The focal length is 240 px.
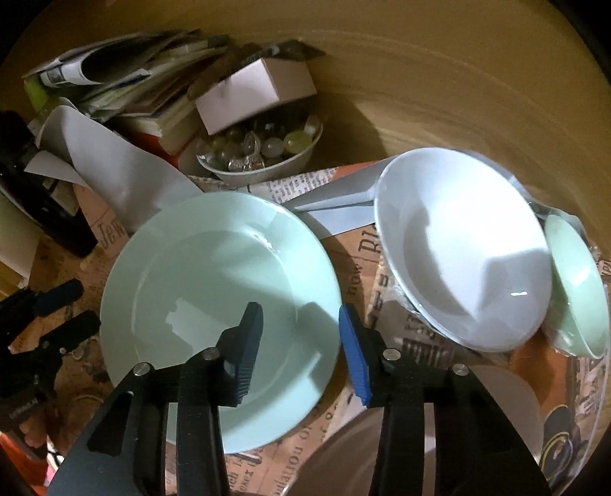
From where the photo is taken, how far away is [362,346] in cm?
8.3

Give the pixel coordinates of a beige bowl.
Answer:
(344,458)

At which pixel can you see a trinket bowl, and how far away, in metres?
(260,153), 0.158 metres

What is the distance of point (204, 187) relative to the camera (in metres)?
0.18

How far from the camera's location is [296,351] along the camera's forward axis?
0.433 feet

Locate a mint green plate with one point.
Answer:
[214,290]

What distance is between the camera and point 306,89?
15.2cm

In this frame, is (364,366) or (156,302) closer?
(364,366)

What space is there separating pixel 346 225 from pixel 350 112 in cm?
10.9

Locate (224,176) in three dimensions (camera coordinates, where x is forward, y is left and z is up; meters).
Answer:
(0.164, 0.055, 0.057)

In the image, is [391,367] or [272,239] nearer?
[391,367]

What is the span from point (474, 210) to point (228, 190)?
0.20 metres

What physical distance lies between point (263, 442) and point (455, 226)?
0.662 ft

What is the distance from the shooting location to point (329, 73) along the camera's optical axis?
15.5cm

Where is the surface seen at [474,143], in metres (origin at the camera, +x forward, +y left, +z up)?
(0.144, -0.152, 0.094)

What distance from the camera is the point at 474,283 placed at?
0.463 ft

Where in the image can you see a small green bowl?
(577, 286)

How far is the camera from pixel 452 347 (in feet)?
0.42

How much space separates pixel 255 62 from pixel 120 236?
6.79 inches

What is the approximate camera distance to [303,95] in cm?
14.9

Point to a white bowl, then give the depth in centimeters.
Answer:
(458, 248), 15.5 centimeters

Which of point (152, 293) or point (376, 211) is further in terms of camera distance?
point (152, 293)
